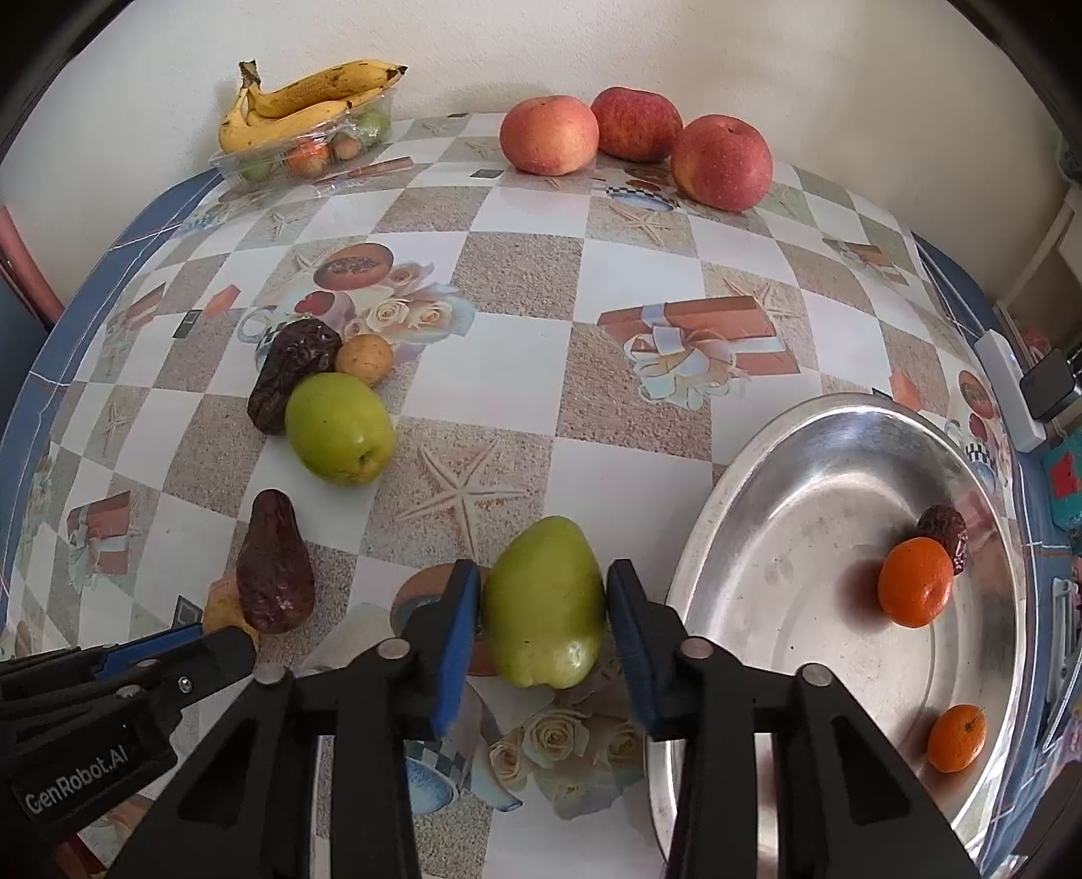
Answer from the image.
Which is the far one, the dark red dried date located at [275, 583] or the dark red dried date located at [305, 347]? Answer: the dark red dried date located at [305, 347]
